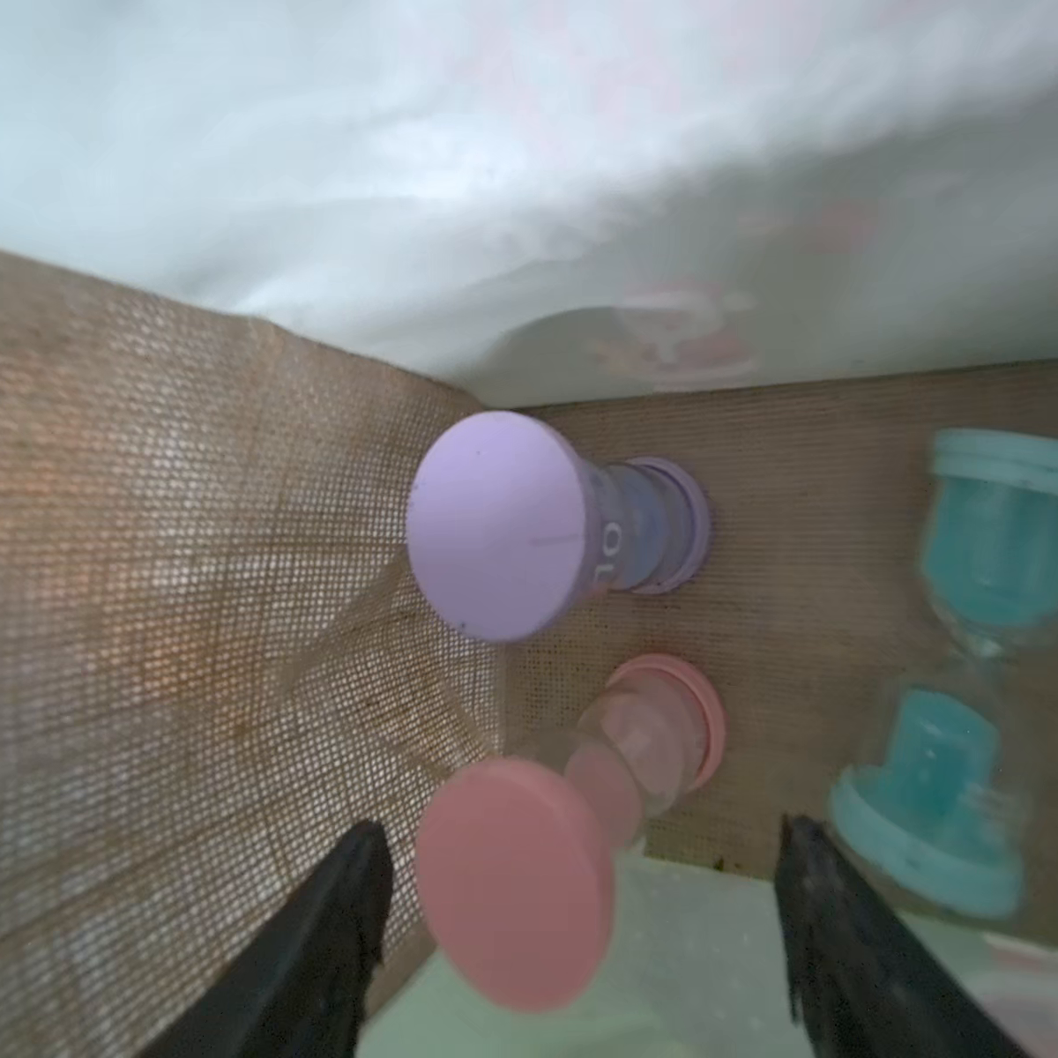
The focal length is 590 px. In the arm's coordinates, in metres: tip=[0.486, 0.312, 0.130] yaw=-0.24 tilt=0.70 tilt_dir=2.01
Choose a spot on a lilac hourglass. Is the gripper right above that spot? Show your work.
Lilac hourglass: pixel (499, 527)
Spot straight below the gripper: (616, 830)
Error right in the picture ≈ -0.019 m
Error up in the picture ≈ 0.050 m
Picture right, in the arm's axes = (cos(yaw), sin(yaw)) = (cos(-0.24), sin(-0.24)) = (0.971, -0.238)
Picture up, in the arm's axes = (-sin(yaw), cos(yaw)) = (0.238, 0.971)
Move = error right · picture right + error up · picture up = -0.019 · (0.971, -0.238) + 0.050 · (0.238, 0.971) = (-0.007, 0.053) m
Goal = tip + move = (0.486, 0.312) + (-0.007, 0.053) = (0.479, 0.365) m
Length of the move = √((-0.007)² + 0.053²) = 0.053 m
Lined up (within 0.02 m)? 0.053 ≥ 0.02, so no
